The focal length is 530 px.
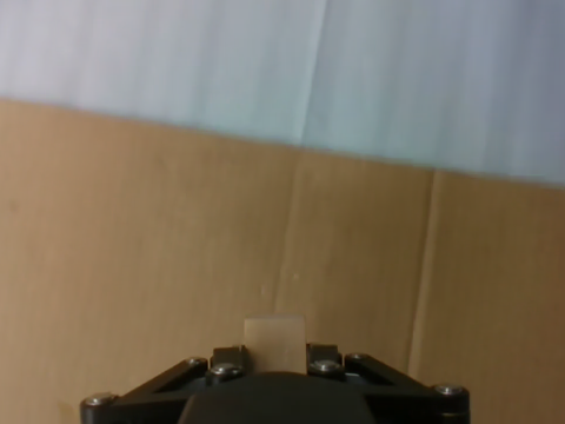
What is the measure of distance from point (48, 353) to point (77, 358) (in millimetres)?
17

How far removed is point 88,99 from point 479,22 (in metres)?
0.253

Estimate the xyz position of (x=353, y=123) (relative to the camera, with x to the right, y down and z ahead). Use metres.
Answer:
(0.045, -0.056, 0.336)

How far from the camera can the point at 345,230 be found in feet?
1.076

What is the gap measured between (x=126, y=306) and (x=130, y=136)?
4.10 inches

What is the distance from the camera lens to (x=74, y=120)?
0.329m

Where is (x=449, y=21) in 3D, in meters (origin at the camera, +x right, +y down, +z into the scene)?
(0.107, -0.122, 0.341)

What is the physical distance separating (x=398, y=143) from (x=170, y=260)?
16.0 centimetres

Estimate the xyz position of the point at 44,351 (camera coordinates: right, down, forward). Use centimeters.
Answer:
(-14.2, 8.3, 32.0)

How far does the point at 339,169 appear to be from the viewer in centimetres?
33.0

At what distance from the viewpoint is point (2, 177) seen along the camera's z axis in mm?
325

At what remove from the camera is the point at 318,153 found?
0.331m

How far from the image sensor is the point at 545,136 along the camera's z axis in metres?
0.338

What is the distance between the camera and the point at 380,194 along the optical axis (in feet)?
1.082

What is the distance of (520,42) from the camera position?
0.341m

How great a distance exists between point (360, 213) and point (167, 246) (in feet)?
0.395

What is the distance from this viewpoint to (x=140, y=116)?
1.094 ft

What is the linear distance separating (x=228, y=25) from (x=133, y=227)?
14.1cm
